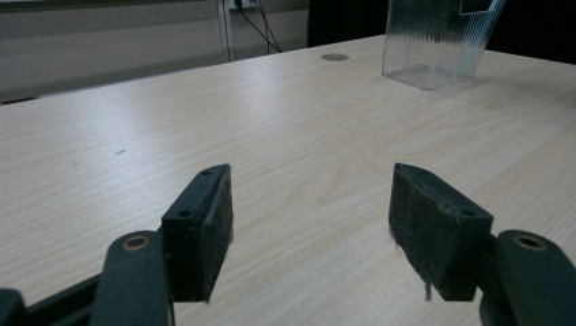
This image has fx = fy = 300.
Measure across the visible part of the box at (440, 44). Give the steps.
Actual size ~ 12.3 cm
Opposite edges: (385, 44), (487, 44)
Apparent size = 487 - 385 = 102 px
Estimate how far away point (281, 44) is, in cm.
171.2
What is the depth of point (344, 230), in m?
0.169
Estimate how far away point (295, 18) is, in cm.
167.1
